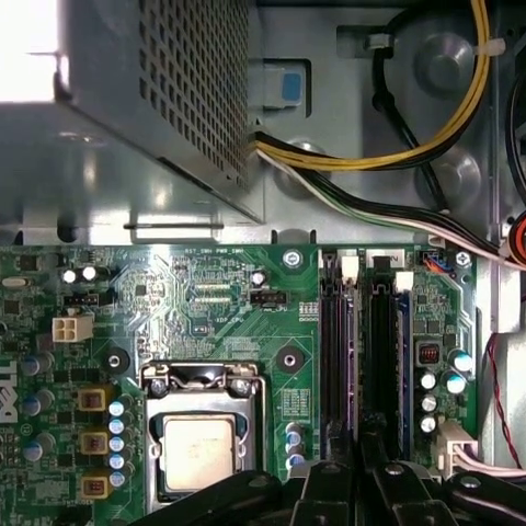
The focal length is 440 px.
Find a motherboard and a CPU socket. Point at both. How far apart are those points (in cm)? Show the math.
Motherboard: pixel (147, 373), depth ≈ 18.3 cm
CPU socket: pixel (205, 408), depth ≈ 18.0 cm
Gap in the image plane ≈ 2.9 cm
Depth gap = 18.3 - 18.0 = 0.3 cm
Distance = √(gap in the image plane² + depth gap²) = √(2.9² + 0.3²) = 2.9 cm
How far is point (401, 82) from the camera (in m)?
0.195
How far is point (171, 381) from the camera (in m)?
0.182
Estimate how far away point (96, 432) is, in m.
0.178
